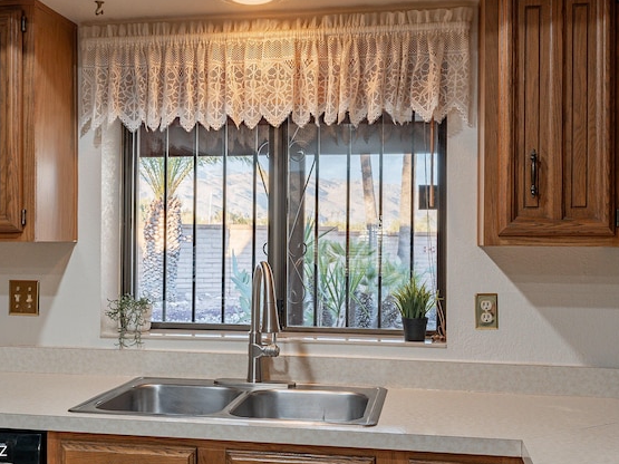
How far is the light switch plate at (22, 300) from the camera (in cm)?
291.4
